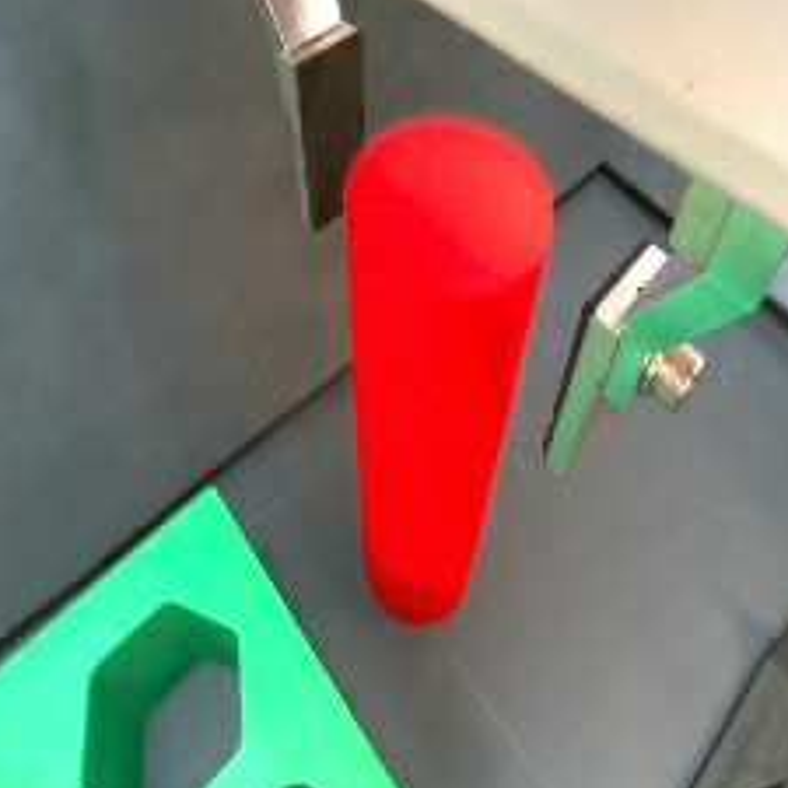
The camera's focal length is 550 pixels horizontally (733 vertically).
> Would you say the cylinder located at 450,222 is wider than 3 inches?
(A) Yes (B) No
B
